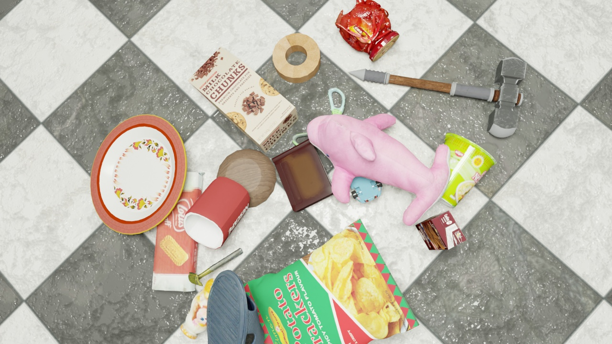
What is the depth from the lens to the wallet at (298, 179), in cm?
82.2
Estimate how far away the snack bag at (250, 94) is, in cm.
84.2
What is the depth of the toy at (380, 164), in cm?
73.7
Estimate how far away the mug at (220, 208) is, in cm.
79.0
